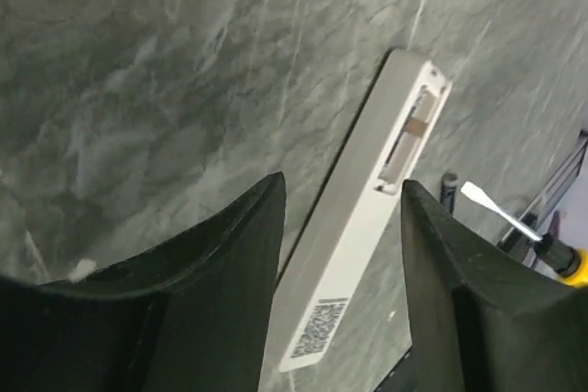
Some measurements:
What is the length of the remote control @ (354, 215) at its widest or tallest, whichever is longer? It comes to about 144 millimetres.
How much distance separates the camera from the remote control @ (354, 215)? The camera is 209 millimetres from the remote control @ (354, 215).
